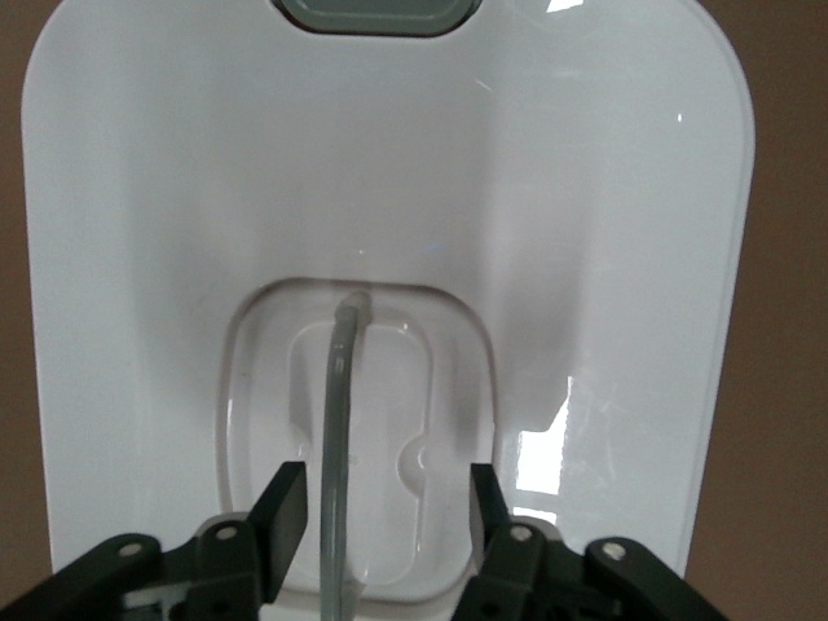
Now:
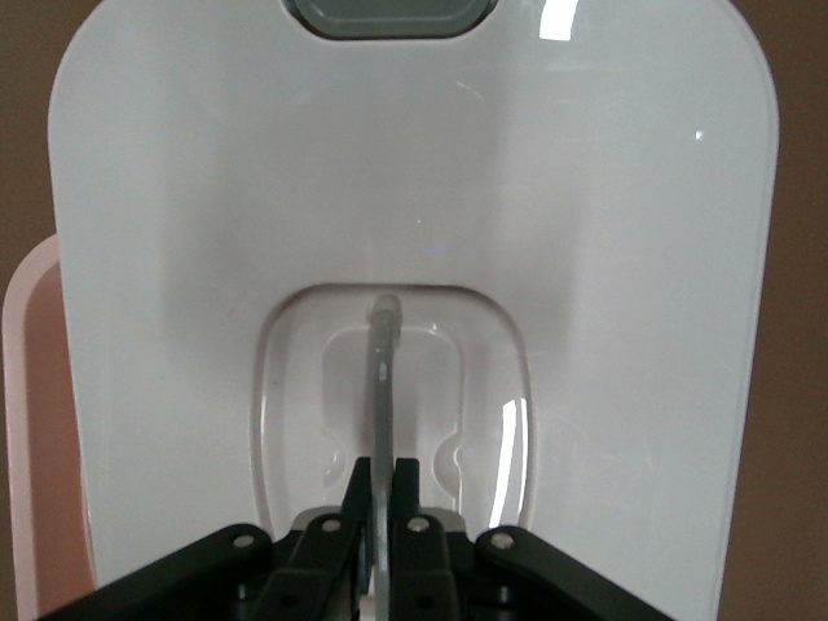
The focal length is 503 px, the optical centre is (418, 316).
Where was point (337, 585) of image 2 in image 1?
on the gripper
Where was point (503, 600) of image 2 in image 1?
on the gripper
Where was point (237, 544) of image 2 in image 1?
on the gripper
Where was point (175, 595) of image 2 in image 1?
on the gripper
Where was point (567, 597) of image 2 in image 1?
on the gripper
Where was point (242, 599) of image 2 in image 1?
on the gripper
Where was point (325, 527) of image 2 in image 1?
on the gripper
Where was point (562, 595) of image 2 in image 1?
on the gripper
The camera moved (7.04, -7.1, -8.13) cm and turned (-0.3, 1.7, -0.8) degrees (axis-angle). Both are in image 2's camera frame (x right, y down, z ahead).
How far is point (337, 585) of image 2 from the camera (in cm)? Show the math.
Match in image 1: it moves with the camera, so can't triangulate
Depth ≈ 9.5 cm
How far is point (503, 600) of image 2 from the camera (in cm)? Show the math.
Match in image 1: it moves with the camera, so can't triangulate
Depth ≈ 10.5 cm
